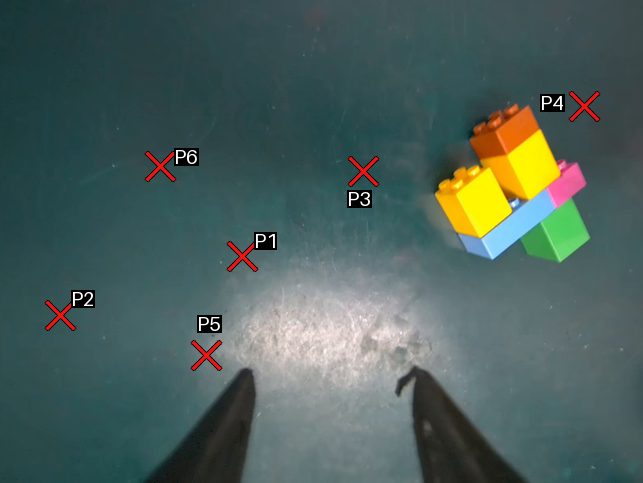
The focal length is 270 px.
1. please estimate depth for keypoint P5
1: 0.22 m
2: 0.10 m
1
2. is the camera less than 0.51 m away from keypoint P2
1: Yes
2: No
1
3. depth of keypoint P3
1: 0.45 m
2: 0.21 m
2
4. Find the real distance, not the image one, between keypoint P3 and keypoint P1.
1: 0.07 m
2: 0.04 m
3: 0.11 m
3
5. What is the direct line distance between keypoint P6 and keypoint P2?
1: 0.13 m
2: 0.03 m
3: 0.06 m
1
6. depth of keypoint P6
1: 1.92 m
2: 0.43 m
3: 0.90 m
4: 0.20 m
4
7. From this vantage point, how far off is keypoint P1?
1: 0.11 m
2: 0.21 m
2
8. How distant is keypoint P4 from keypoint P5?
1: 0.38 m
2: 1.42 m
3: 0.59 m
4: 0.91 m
1
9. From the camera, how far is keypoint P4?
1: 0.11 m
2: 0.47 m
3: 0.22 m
3
